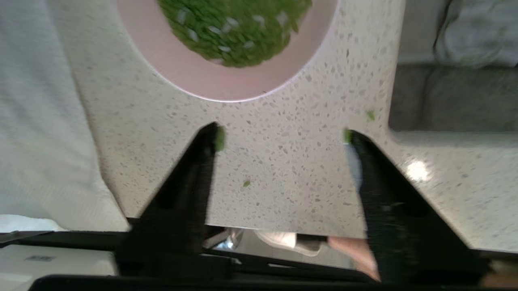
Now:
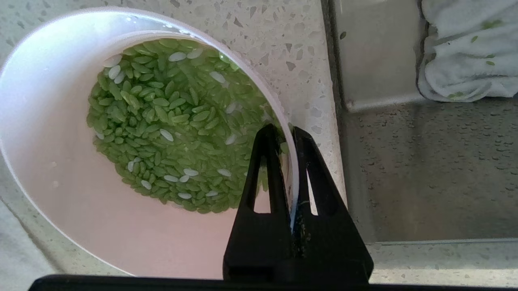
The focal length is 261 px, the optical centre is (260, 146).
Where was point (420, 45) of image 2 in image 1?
[445, 9]
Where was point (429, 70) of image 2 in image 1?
[448, 32]
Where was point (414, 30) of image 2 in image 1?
out of view
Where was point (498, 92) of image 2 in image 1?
[505, 57]
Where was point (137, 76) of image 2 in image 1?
out of view
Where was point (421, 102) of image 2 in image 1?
[436, 62]
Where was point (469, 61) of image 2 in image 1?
[485, 28]
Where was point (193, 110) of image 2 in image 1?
out of view
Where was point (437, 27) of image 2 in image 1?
out of view
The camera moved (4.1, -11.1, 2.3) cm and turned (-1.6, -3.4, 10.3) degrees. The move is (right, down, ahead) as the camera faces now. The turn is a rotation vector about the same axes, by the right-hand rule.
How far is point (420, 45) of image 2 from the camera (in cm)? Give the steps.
In image 1: (445, 9)
Lens distortion: small
Corrected for the turn = (445, 9) rotated by (1.6, 3.4, -10.3) degrees = (442, -41)
Shift in y = -41 − 45 = -86 px
Pixels from centre = -41 − 146 = -187 px
Depth = (focal length × move down − pixels from centre × move ahead) / shift = (261 × (-11.1) − (-187) × 2.3) / (-86) = (-2897.1 − (-430.1)) / (-86) = -2467 / (-86) = 28.7 cm
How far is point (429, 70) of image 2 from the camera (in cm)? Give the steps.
In image 1: (448, 32)
Lens distortion: small
Corrected for the turn = (448, 32) rotated by (1.6, 3.4, -10.3) degrees = (450, -17)
Shift in y = -17 − 70 = -87 px
Pixels from centre = -17 − 146 = -163 px
Depth = (focal length × move down − pixels from centre × move ahead) / shift = (261 × (-11.1) − (-163) × 2.3) / (-87) = (-2897.1 − (-374.9)) / (-87) = -2522.2 / (-87) = 29.0 cm
